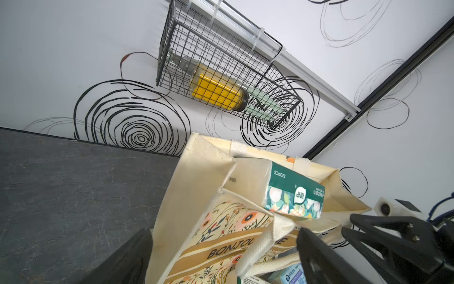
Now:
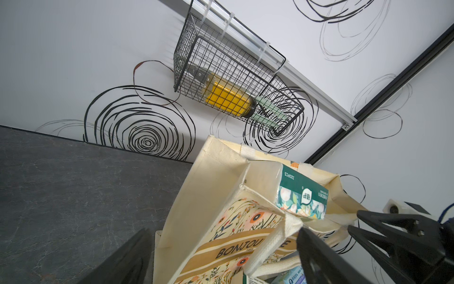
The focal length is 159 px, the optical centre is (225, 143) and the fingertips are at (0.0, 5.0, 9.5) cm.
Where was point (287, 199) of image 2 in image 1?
[277, 200]
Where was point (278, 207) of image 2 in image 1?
[266, 209]
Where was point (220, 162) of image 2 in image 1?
[205, 161]
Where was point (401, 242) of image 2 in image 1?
[396, 248]
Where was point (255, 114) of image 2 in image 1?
[247, 108]
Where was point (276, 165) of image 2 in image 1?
[265, 164]
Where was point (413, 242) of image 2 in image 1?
[408, 249]
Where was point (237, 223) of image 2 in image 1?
[227, 224]
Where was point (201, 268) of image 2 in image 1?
[191, 269]
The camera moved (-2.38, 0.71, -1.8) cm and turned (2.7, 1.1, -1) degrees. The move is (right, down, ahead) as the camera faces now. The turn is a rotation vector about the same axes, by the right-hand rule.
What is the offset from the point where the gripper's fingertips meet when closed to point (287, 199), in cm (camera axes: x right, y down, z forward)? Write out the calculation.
Match in image 1: (277, 200)
Lens distortion: small
With the camera's turn undone = (277, 200) rotated by (-2.7, -1.1, 1) degrees = (273, 209)
Parallax in x = 273 - 287 = -14 px
Pixels from centre = 273 - 225 = 48 px
Depth = (focal length × move right - pixels from centre × move ahead) / parallax = (159 × (-2.38) - 48 × (-1.8)) / (-14) = (-378.42 - (-86.4)) / (-14) = -292.02 / (-14) = 20.9 cm
Right of the camera ≈ 8.1 cm
Down from the camera ≈ 6.9 cm
From the fingertips = (right, down, depth) - fingertips = (8.1, 6.9, 20.9) - (0.0, 5.0, 9.5) = (8.1, 1.9, 11.4) cm
Between the fingers? no
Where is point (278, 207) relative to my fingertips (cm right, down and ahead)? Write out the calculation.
Match in image 1: (266, 209)
Lens distortion: small
With the camera's turn undone = (266, 209) rotated by (-2.7, -1.1, 1) degrees = (262, 218)
Parallax in x = 262 - 278 = -16 px
Pixels from centre = 262 - 225 = 37 px
Depth = (focal length × move right - pixels from centre × move ahead) / parallax = (159 × (-2.38) - 37 × (-1.8)) / (-16) = (-378.42 - (-66.6)) / (-16) = -311.82 / (-16) = 19.5 cm
Right of the camera ≈ 6.4 cm
Down from the camera ≈ 7.3 cm
From the fingertips = (right, down, depth) - fingertips = (6.4, 7.3, 19.5) - (0.0, 5.0, 9.5) = (6.4, 2.3, 10.0) cm
Between the fingers? no
